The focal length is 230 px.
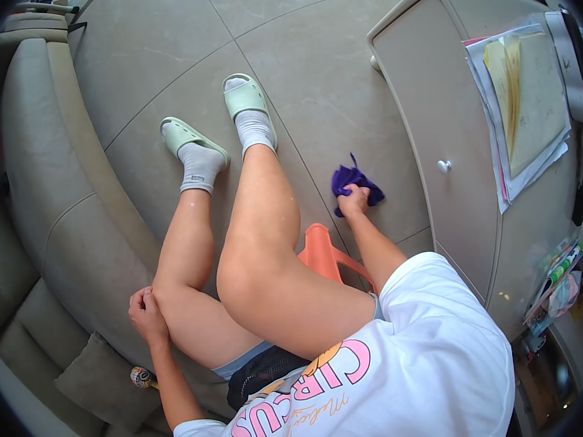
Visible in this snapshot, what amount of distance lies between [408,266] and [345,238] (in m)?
0.37

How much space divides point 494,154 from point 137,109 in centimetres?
86.6

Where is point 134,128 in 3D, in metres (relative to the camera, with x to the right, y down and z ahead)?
(-0.514, -0.288, 0.557)

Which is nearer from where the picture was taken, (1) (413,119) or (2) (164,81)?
(1) (413,119)

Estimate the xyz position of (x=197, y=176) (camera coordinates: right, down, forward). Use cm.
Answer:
(-22.7, -10.0, 50.4)

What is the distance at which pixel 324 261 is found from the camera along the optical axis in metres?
0.59

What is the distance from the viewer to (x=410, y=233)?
27.08 inches

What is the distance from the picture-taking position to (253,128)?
0.47m

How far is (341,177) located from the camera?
611 millimetres

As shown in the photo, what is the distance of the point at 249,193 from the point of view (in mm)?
313

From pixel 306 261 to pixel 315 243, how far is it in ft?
0.21

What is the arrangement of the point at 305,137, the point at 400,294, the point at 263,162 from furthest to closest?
the point at 305,137
the point at 263,162
the point at 400,294

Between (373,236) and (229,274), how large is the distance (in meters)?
0.31

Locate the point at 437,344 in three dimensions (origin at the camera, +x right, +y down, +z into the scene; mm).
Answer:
(127, 112, 142)

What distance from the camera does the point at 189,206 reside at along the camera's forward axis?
47.5 cm

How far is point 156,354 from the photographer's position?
295mm

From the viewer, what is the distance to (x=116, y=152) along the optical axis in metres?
0.59

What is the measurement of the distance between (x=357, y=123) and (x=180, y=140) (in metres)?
0.48

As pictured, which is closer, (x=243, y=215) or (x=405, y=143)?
(x=243, y=215)

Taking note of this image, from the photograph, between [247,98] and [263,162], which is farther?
[247,98]

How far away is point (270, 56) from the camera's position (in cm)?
47.6

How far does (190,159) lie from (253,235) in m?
0.35

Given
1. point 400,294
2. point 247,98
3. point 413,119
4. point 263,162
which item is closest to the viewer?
point 400,294
